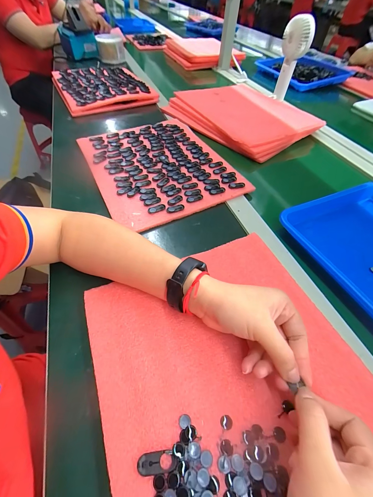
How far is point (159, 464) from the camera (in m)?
0.185
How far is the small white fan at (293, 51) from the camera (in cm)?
67.2
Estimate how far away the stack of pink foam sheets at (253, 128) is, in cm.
61.6
